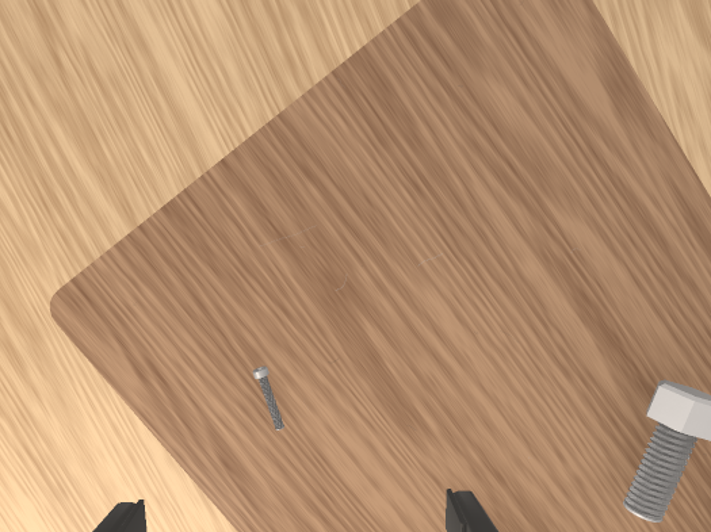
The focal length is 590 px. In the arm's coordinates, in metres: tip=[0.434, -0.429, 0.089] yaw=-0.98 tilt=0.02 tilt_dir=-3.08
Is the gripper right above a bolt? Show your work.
Bolt: at (268, 395)
Going straight down, the gripper lands at: (316, 352)
Offset right in the picture ≈ -0.025 m
Offset up in the picture ≈ -0.021 m
Picture right, in the arm's axes = (cos(yaw), sin(yaw)) = (cos(-0.98), sin(-0.98)) = (0.557, -0.830)
Picture up, in the arm's axes = (-sin(yaw), cos(yaw)) = (0.830, 0.557)
Move = offset right × picture right + offset up × picture up = -0.025 × (0.557, -0.830) + (-0.021) × (0.830, 0.557) = (-0.031, 0.009) m
Target = tip + move = (0.434, -0.429) + (-0.031, 0.009) = (0.403, -0.420) m
Distance to move = √((-0.031)² + 0.009²) = 0.032 m
Lined up (within 0.02 m)? 0.032 ≥ 0.02, so no
